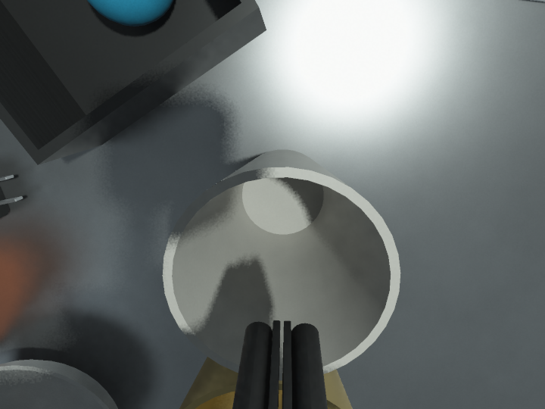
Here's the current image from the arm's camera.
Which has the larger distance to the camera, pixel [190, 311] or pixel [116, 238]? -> pixel [116, 238]
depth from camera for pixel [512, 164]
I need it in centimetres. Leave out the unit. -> 20.9
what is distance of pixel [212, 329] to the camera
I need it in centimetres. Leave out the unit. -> 13.5
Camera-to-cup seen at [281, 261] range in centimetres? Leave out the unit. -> 19.5
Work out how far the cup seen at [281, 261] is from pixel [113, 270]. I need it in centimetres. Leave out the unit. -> 11.3
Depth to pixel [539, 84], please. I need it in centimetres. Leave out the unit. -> 19.7
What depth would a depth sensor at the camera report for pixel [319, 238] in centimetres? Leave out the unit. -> 19.9
